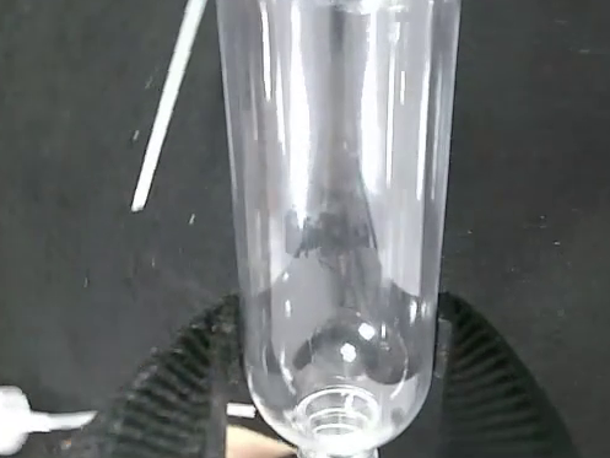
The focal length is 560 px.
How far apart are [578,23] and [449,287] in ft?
0.293

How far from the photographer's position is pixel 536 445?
0.084 m

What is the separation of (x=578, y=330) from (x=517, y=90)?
9.1 centimetres

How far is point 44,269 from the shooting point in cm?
20.3

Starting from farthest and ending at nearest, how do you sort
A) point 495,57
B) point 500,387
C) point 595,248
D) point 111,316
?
1. point 111,316
2. point 595,248
3. point 495,57
4. point 500,387

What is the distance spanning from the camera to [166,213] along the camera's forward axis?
188 mm

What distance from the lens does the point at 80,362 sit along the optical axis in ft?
0.732

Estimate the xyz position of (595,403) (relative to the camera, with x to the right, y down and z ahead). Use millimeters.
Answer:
(111, 67, 208)

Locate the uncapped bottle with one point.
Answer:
(336,199)

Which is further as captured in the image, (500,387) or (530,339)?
(530,339)

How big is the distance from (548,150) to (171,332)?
0.478 feet

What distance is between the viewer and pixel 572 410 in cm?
21.1

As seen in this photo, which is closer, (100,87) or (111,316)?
(100,87)

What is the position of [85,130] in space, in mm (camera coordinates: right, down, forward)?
(-68, -30, 177)

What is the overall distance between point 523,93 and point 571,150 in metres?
0.024

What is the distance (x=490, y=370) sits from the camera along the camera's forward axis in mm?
103

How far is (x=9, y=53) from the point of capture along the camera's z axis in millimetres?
168

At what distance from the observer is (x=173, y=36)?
161 millimetres
